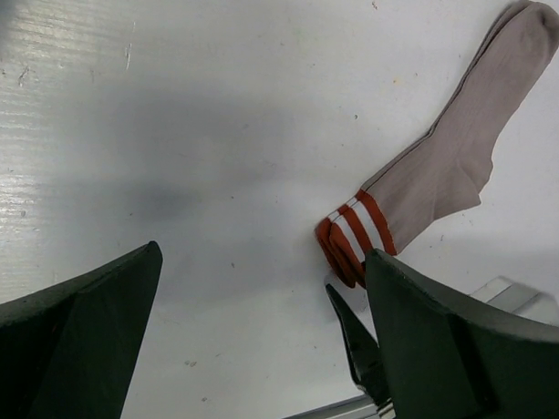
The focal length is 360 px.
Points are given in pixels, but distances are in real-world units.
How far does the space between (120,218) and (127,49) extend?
0.09 metres

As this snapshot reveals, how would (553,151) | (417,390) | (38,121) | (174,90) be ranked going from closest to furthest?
(417,390) → (38,121) → (174,90) → (553,151)

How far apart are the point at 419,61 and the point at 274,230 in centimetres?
17.3

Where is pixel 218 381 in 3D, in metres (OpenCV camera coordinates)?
(-0.049, 0.137, 0.282)

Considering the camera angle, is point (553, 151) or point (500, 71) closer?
point (500, 71)

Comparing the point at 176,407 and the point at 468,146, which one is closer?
the point at 176,407

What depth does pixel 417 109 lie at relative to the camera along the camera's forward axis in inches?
11.42

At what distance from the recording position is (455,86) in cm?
30.1

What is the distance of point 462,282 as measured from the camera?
0.40 metres

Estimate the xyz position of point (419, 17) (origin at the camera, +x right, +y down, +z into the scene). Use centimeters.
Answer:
(10.4, -14.3, 26.4)

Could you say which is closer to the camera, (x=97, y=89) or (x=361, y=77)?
(x=97, y=89)

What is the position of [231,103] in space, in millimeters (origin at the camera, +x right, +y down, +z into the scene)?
(-30, -65, 220)

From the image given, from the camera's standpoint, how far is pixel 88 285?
0.10m

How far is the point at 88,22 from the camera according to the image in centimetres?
17.5

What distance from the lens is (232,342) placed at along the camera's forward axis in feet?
0.91

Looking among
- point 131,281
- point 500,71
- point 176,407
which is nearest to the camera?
point 131,281

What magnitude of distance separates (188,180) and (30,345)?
0.16 meters

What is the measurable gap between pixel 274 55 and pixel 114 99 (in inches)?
3.92

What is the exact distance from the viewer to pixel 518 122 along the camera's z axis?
35.5 centimetres

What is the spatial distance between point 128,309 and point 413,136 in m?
0.26

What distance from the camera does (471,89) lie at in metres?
0.31

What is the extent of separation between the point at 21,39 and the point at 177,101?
76 mm

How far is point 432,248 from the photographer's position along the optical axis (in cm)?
35.4
